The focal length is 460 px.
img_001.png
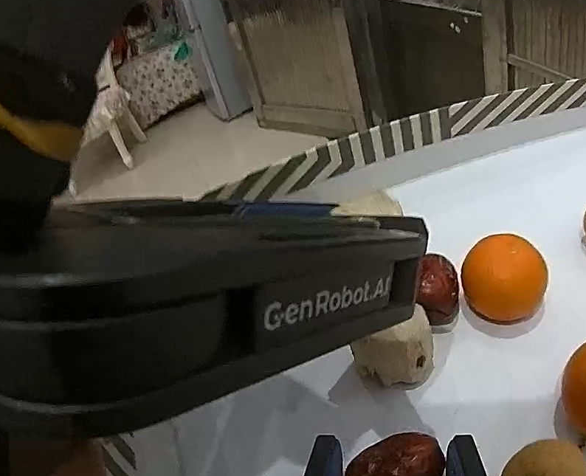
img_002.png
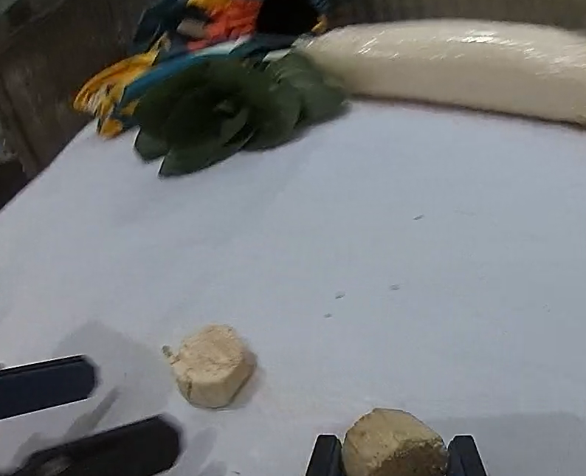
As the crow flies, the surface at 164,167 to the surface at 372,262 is 222 millimetres.
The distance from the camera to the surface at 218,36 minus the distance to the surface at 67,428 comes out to 333 millimetres.
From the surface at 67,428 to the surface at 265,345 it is 105 millimetres.
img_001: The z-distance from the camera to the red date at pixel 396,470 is 103 millimetres.
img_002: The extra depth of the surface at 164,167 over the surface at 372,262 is 154 millimetres.
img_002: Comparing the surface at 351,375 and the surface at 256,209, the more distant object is the surface at 256,209.
